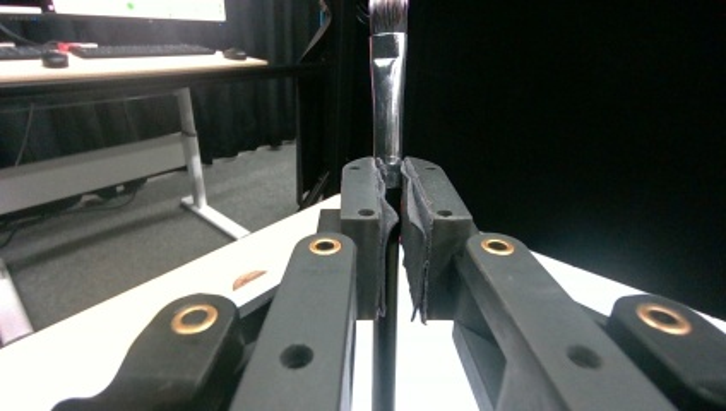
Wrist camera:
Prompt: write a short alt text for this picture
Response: a black gripper holds a brush upright over a white table, with a computer desk in the background.

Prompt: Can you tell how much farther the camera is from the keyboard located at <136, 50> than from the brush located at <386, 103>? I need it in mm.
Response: 1104 mm

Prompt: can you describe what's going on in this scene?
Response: a dark gripper with brass-coloured rings at its joints is pinching a brush that points bristles up, above a white surface. behind it on the left there's a desk with computer gear on a grey carpet, and dark curtains hang in the background.

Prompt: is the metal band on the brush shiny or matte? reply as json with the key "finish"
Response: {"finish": "shiny"}

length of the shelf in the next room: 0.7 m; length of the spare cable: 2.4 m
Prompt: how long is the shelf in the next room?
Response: the shelf in the next room is 0.7 m long.

